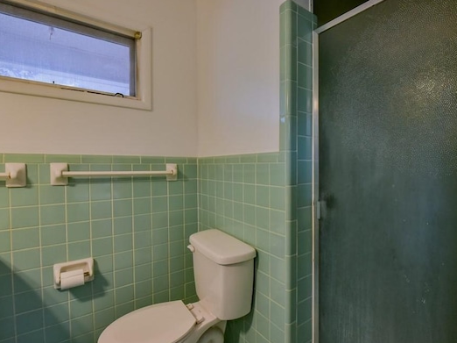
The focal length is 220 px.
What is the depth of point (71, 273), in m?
1.229
